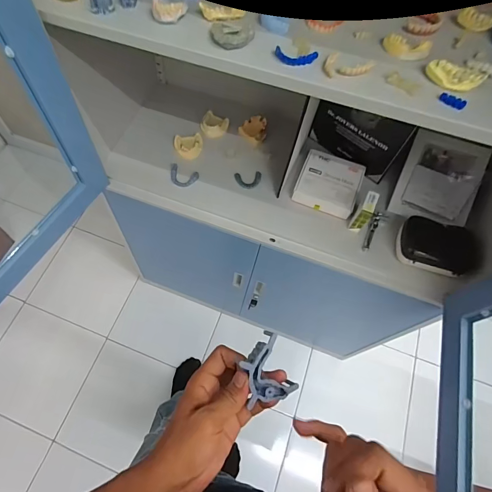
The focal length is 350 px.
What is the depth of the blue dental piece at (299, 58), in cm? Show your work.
Endpoints: (273, 52), (316, 59)
True span ≈ 5.9 cm
Span in the image = √((316 - 273)² + (59 - 52)²) = 44 px
Distance = focal length × true span / span in the image = 350 × 5.9 / 44 = 46.9 cm
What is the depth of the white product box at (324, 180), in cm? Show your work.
Endpoints: (299, 173), (357, 194)
True span ≈ 14.9 cm
Span in the image = √((357 - 299)² + (194 - 173)²) = 62 px
Distance = focal length × true span / span in the image = 350 × 14.9 / 62 = 84.1 cm
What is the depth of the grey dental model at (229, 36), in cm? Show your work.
Endpoints: (209, 31), (253, 38)
True span ≈ 6.2 cm
Span in the image = √((253 - 209)² + (38 - 31)²) = 45 px
Distance = focal length × true span / span in the image = 350 × 6.2 / 45 = 48.2 cm
